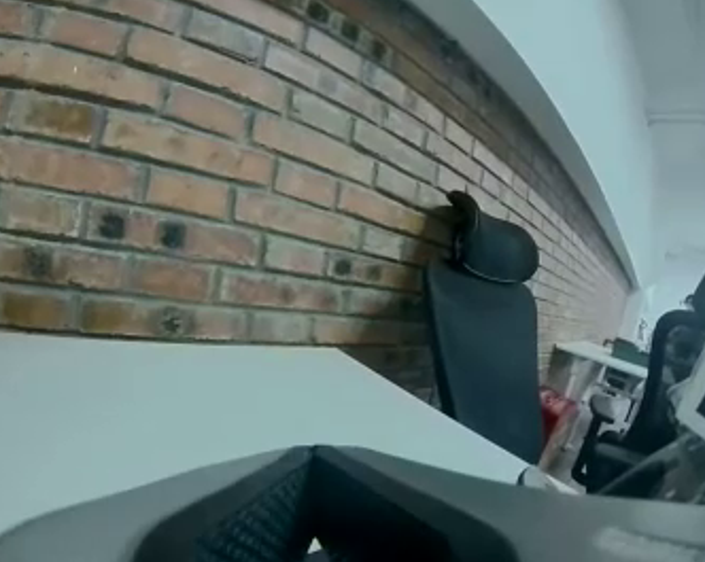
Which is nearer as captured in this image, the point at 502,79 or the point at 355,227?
the point at 355,227

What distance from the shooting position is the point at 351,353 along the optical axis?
61.4cm

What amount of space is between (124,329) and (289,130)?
1.224 feet

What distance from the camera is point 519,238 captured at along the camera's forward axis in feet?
2.374

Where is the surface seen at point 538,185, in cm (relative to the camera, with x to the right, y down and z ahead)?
(63.7, -32.5, 102.9)

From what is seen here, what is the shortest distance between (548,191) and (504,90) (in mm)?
512

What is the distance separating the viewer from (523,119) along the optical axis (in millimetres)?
898

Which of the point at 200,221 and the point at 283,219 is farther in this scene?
the point at 283,219

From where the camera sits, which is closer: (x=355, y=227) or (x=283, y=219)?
(x=283, y=219)

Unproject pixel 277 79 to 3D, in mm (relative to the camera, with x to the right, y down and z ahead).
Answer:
(-104, -303, 426)

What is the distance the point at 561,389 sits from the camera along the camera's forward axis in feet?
4.778

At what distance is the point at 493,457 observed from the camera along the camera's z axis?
314 millimetres

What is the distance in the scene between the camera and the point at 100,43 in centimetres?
27.0

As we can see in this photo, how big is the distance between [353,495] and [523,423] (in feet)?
2.389

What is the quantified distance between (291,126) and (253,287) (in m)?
0.253

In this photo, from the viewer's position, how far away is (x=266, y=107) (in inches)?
16.73

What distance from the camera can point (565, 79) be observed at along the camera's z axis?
2.507 feet

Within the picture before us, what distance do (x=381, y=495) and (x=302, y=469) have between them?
0.032 meters

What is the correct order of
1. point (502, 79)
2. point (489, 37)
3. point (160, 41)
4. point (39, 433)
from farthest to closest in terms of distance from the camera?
point (502, 79) → point (489, 37) → point (160, 41) → point (39, 433)

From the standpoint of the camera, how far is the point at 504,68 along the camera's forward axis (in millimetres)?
645

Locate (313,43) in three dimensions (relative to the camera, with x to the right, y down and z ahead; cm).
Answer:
(-5.2, -38.4, 45.0)

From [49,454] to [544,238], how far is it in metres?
1.378

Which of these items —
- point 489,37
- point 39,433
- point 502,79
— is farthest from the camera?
point 502,79
